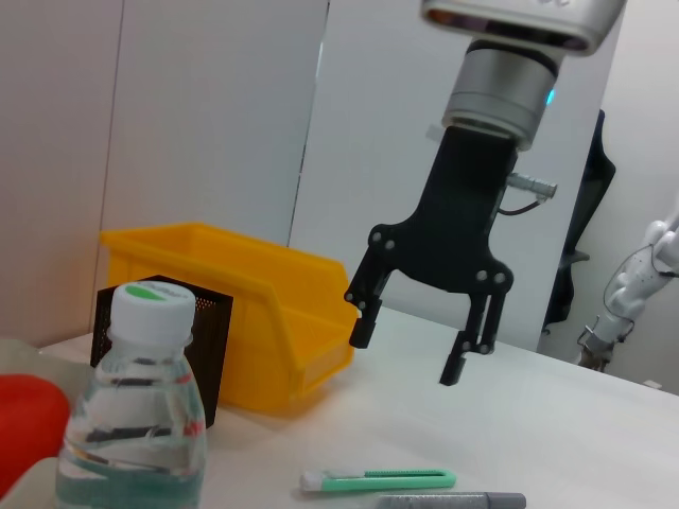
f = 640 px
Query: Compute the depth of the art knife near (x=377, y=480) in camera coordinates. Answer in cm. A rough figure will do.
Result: 47 centimeters
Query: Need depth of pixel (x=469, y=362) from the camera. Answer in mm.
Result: 792 millimeters
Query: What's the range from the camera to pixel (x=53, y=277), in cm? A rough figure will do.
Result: 61 centimeters
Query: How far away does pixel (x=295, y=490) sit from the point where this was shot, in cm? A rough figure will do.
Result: 46 centimeters
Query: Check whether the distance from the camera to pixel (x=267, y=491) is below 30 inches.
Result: Yes
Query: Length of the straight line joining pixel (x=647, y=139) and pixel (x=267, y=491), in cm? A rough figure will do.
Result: 240 centimeters
